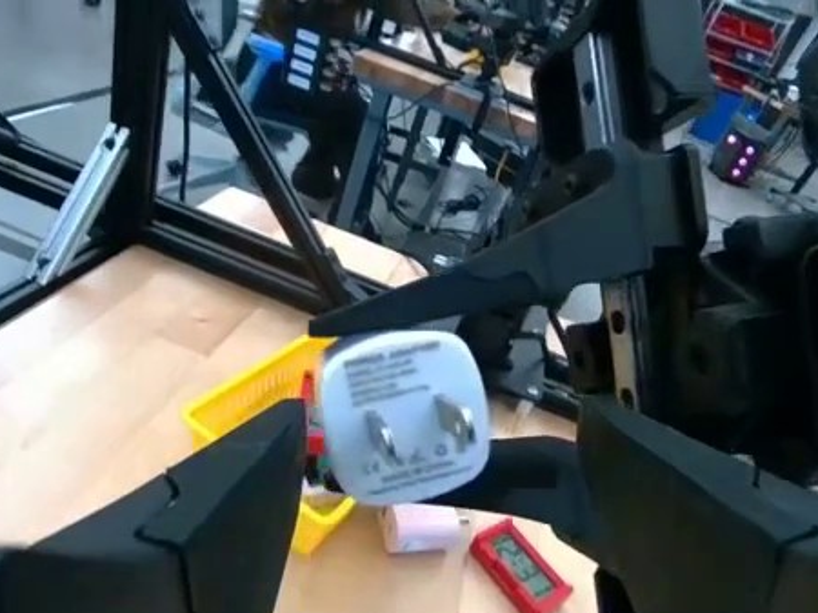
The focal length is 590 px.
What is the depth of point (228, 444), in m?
0.084
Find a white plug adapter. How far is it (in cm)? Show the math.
Location: (400, 419)
Edge pixels: (395, 331), (399, 502)
Size in the image = sqrt((399 - 395)**2 + (502 - 331)**2) = 171 px
True size ~ 3.2 cm
Distance from the camera = focal length * true size / size in the image = 590 * 3.2 / 171 = 11.0 cm
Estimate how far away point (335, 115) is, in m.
1.911
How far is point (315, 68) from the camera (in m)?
1.788
